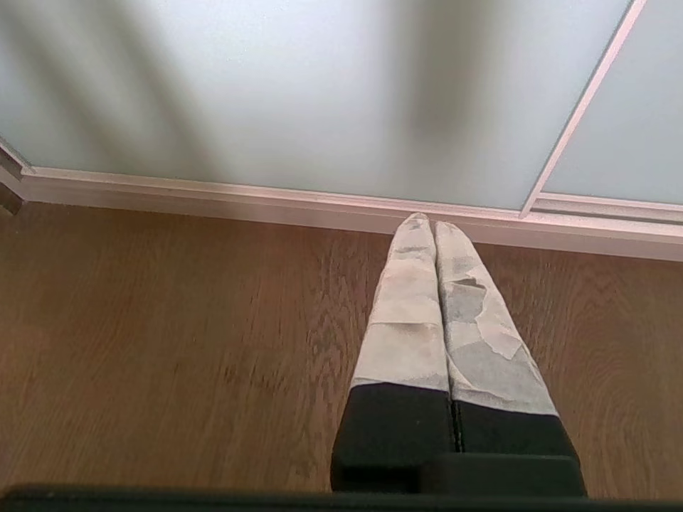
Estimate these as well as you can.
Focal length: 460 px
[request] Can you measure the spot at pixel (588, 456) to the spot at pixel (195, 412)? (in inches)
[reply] 22.2 inches
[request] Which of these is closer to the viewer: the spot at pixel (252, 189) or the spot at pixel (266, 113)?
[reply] the spot at pixel (266, 113)
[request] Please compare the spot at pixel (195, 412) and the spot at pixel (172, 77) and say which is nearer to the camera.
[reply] the spot at pixel (172, 77)
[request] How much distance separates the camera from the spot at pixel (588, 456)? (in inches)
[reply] 24.0 inches
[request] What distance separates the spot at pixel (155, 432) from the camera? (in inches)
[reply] 26.0 inches
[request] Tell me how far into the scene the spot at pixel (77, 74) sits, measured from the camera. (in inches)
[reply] 22.6 inches
